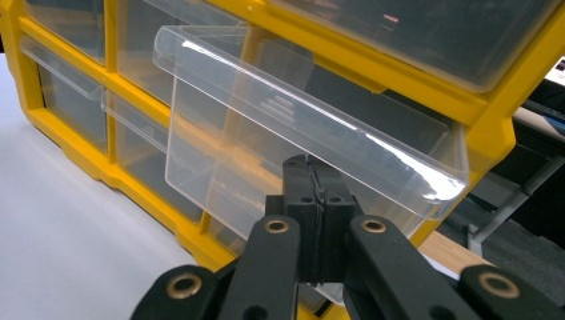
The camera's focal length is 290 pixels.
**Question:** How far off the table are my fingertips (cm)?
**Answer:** 17.3

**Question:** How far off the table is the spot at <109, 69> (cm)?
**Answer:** 12.4

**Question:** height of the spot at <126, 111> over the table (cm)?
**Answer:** 10.2

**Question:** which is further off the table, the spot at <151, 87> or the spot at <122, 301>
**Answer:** spot at <151, 87>

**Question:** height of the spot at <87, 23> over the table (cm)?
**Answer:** 15.0

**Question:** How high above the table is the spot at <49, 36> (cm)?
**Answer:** 11.9

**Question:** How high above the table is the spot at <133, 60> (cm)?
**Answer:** 14.2

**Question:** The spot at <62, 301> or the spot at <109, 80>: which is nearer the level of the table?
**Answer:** spot at <62, 301>

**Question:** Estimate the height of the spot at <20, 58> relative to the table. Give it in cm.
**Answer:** 8.0

